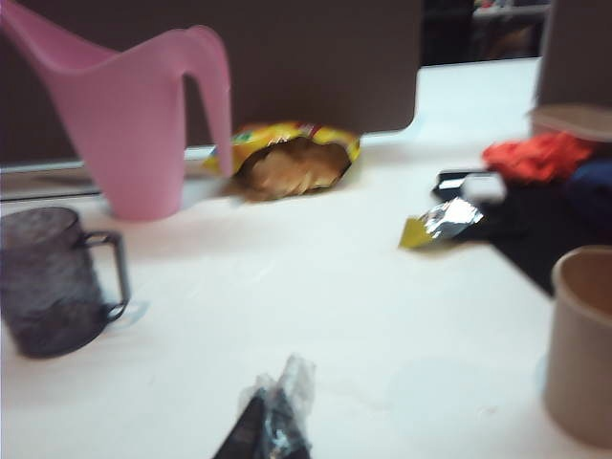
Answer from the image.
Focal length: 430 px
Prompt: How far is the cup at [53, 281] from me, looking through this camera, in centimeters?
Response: The range from the camera to the cup at [53, 281] is 32.3 cm.

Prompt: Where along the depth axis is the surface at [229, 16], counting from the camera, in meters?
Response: The estimated depth of the surface at [229, 16] from the camera is 0.628 m.

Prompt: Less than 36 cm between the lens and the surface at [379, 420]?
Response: yep

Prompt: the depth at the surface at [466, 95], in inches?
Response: Along the camera's viewing axis, the surface at [466, 95] is 40.5 in out.

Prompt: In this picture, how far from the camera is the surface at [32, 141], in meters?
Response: The estimated depth of the surface at [32, 141] from the camera is 0.732 m.

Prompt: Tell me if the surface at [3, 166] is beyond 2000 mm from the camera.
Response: nope

